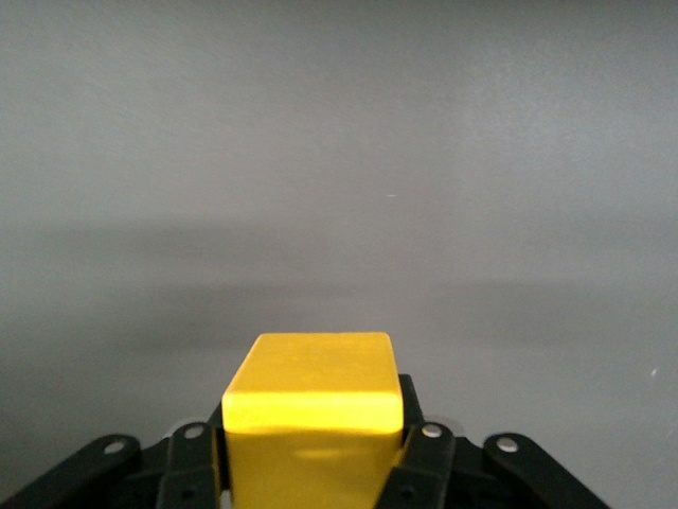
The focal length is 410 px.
Input: For the block @ column 314, row 408 and the spot at pixel column 362, row 170, which is farther from the camera? Answer in a sentence.
Output: My answer is the spot at pixel column 362, row 170.
Input: Less than 11 inches from the camera: is that where the spot at pixel column 572, row 305 is?
Output: No.
Input: Is the spot at pixel column 282, row 391 in front of the spot at pixel column 249, row 303, as seen from the camera?
Output: Yes.
Input: Let me check the distance from the block @ column 314, row 408 to the spot at pixel column 249, row 303. Answer in a sentence.
Output: It's about 10 inches.
Input: If I'm looking through this camera, how far away is the spot at pixel column 400, row 29? Tell me briefly.
Output: 12 inches, roughly.
